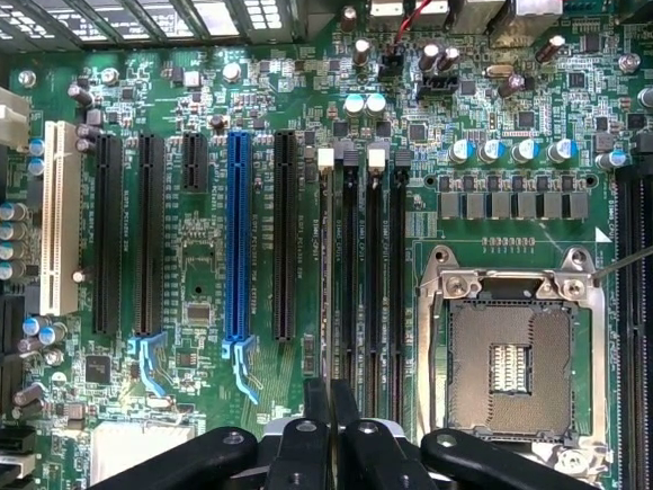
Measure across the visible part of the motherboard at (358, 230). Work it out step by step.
Real span ≈ 27.3 cm
Opposite edges: (0, 232), (619, 230)
Apparent span = √((619 - 0)² + (232 - 230)²) = 619 px
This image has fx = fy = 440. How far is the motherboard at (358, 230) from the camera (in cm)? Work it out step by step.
Distance = focal length × real span / apparent span = 440 × 27.3 / 619 = 19.4 cm
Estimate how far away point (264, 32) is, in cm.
19.2
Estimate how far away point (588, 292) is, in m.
0.183
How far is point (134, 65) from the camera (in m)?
0.208
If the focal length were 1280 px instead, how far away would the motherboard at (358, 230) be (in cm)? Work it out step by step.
Distance = focal length × real span / apparent span = 1280 × 27.3 / 619 = 56.5 cm
